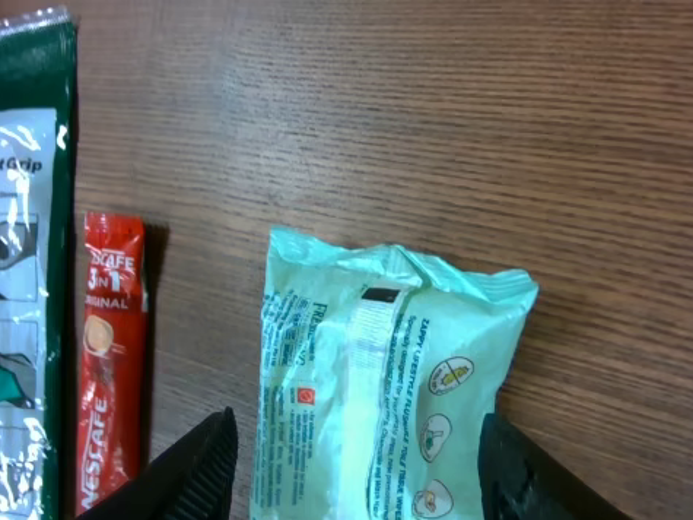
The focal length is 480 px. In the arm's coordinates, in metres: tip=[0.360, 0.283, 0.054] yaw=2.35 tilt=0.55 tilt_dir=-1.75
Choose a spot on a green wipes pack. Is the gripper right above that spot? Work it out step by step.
Green wipes pack: pixel (393, 327)
Going straight down, the gripper lands at: (392, 400)
Offset right in the image ≈ 0.001 m
Offset up in the image ≈ 0.018 m
Image right, in the arm's axes = (cos(yaw), sin(yaw)) = (cos(2.35), sin(2.35)) = (-0.703, 0.711)
Image up, in the arm's axes = (-sin(yaw), cos(yaw)) = (-0.711, -0.703)
Move = offset right * image right + offset up * image up = 0.001 * (-0.703, 0.711) + 0.018 * (-0.711, -0.703) = (-0.014, -0.012) m
Goal = tip + move = (0.360, 0.283) + (-0.014, -0.012) = (0.346, 0.271) m
Distance to move = sqrt((-0.014)^2 + (-0.012)^2) = 0.018 m
Lined up (within 0.02 m)? 0.018 < 0.02, so yes
